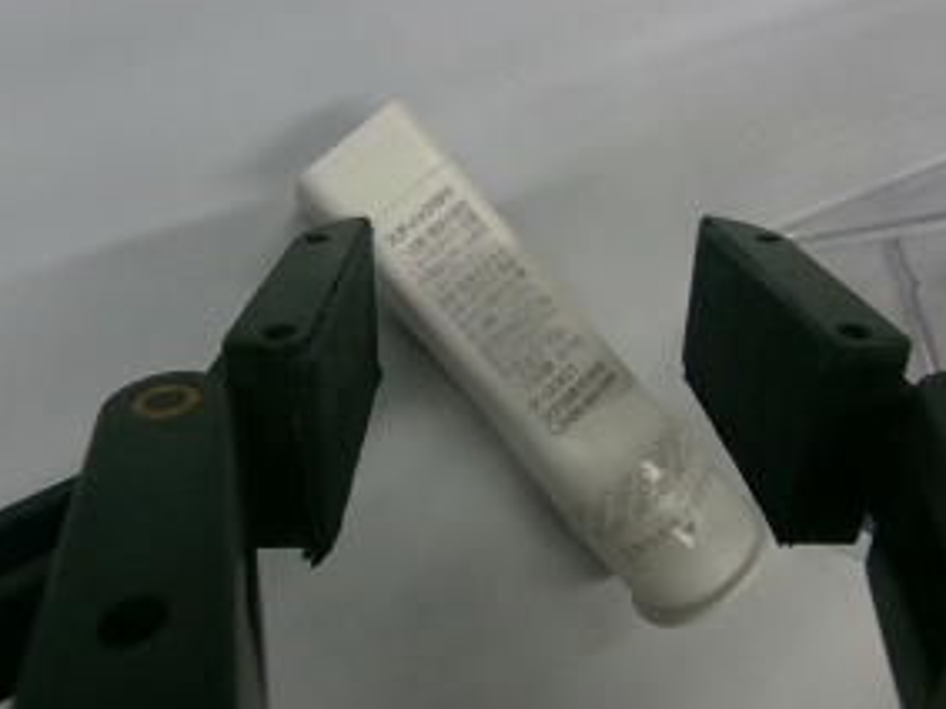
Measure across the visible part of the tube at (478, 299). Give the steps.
True span: about 8.6 cm
Opposite edges: (344, 141), (728, 591)
Span in pixels = sqrt((728 - 344)^2 + (591 - 141)^2) = 592 px
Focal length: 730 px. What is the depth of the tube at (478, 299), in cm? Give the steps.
Depth = focal length * true span / span in pixels = 730 * 8.6 / 592 = 10.6 cm
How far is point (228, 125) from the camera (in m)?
0.114
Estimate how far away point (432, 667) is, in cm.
12.1
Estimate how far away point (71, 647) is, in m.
0.047
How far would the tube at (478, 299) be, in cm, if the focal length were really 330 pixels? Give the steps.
Depth = focal length * true span / span in pixels = 330 * 8.6 / 592 = 4.8 cm
